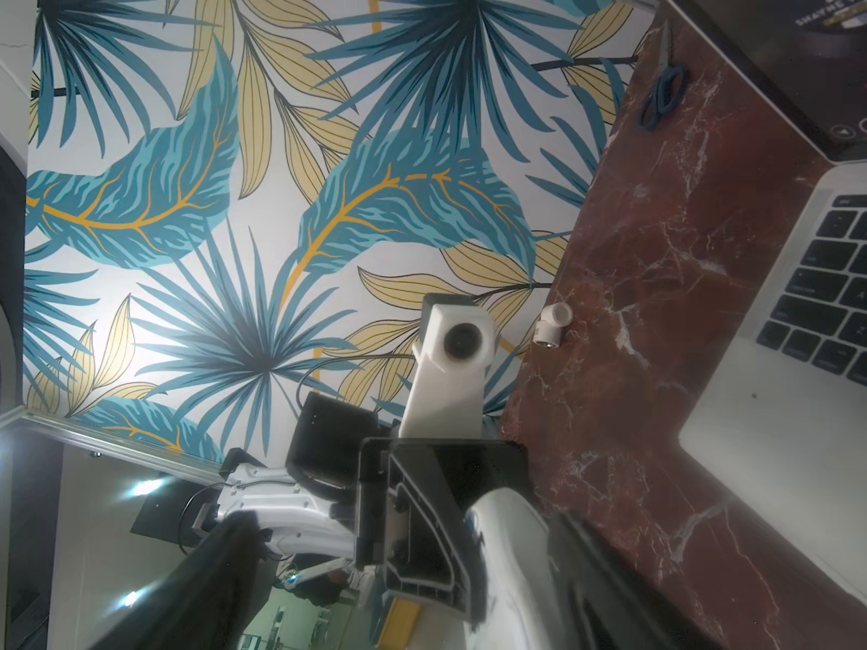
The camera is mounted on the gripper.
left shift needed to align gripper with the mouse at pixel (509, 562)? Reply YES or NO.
NO
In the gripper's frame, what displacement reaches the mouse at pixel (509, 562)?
right 3.3 cm, down 2.3 cm, forward 0.6 cm
